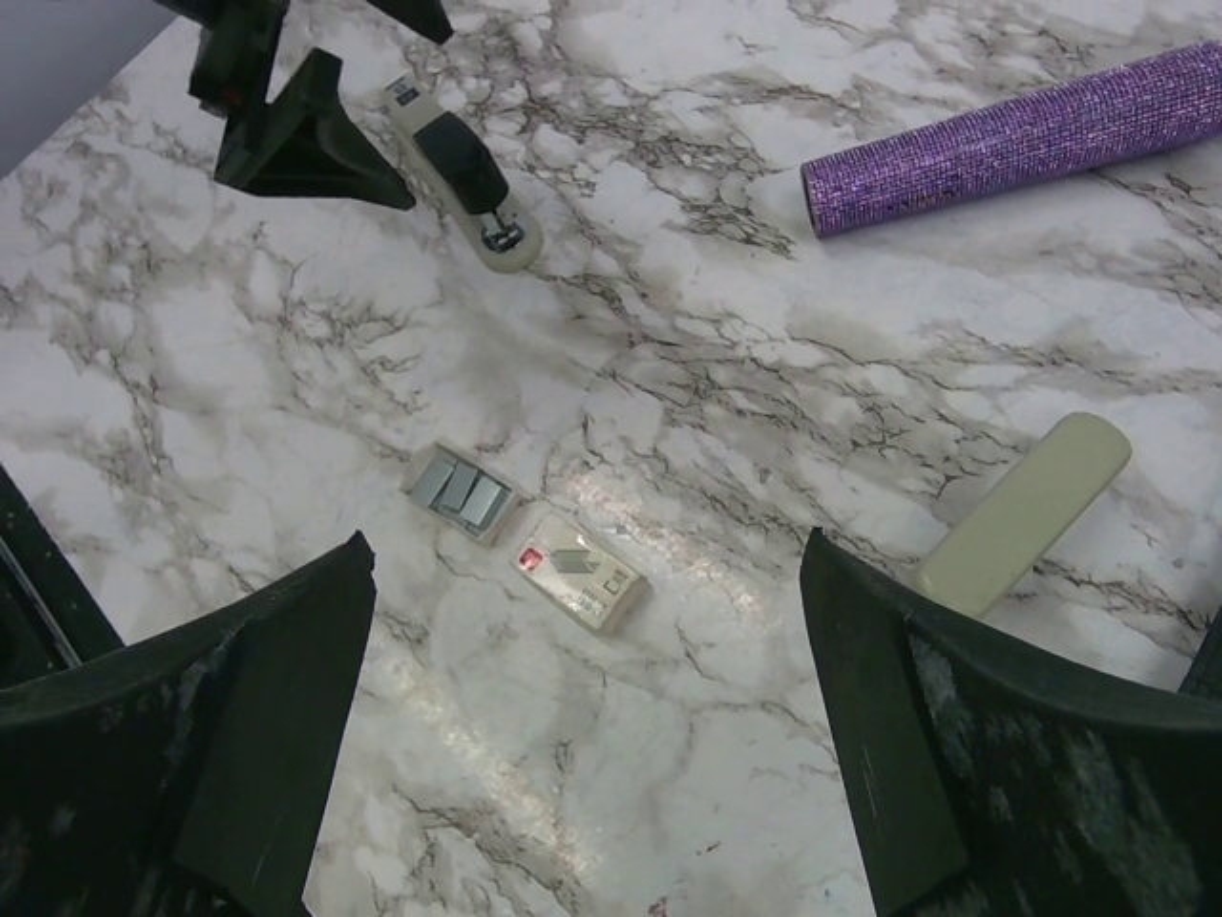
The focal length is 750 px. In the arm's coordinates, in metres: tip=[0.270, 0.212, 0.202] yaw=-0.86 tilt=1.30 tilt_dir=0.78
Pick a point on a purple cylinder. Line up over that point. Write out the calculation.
Purple cylinder: pixel (1156, 104)
Where the gripper would land: (703, 686)
Error right in the picture ≈ 0.218 m
Error up in the picture ≈ 0.232 m
Picture right, in the arm's axes = (cos(yaw), sin(yaw)) = (cos(-0.86), sin(-0.86)) = (0.652, -0.758)
Picture up, in the arm's axes = (-sin(yaw), cos(yaw)) = (0.758, 0.652)
Move = error right × picture right + error up × picture up = 0.218 × (0.652, -0.758) + 0.232 × (0.758, 0.652) = (0.318, -0.014) m
New position = tip + move = (0.270, 0.212) + (0.318, -0.014) = (0.588, 0.198) m
Length of the move = √(0.318² + (-0.014)²) = 0.318 m
Lined up before the move (within 0.02 m)? 0.318 ≥ 0.02, so no
